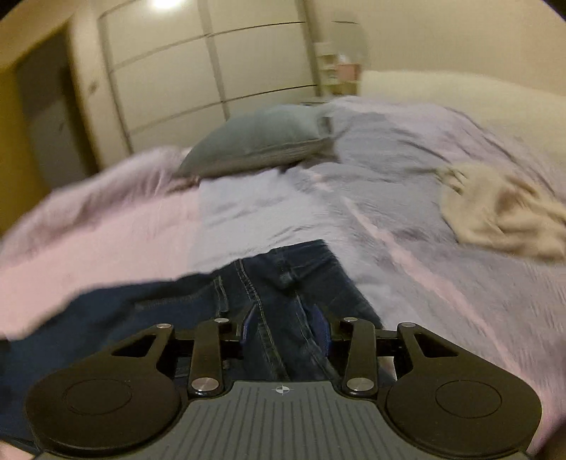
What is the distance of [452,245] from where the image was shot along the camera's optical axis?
0.792 feet

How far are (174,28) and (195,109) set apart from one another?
0.768 meters

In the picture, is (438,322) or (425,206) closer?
(438,322)

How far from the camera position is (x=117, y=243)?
398 millimetres

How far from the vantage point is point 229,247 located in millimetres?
322

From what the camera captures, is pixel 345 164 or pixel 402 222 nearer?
pixel 402 222

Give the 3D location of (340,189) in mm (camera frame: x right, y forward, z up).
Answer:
(96, 404, 83)

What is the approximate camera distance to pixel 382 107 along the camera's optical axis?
705 millimetres

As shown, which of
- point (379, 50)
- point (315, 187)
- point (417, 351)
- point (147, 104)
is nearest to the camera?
point (417, 351)

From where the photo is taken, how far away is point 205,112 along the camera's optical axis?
1853mm

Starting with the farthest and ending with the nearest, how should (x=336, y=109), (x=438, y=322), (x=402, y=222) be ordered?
(x=336, y=109), (x=402, y=222), (x=438, y=322)

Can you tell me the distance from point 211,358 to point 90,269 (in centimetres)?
40.2

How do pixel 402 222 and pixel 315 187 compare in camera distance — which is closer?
pixel 402 222

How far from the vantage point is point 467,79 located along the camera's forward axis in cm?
62.5

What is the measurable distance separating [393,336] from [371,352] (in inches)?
0.70

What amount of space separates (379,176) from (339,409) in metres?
0.467

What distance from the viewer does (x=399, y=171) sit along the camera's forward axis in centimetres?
45.7

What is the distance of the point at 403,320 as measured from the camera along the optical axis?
17.4 centimetres

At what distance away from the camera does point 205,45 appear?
157.7 centimetres

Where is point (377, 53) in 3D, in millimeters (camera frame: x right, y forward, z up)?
(574, 1162, 1109)

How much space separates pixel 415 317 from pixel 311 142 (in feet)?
1.550

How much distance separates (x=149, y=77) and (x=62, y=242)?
5.960ft

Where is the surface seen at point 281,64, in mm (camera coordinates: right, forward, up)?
(14, 1782, 1453)
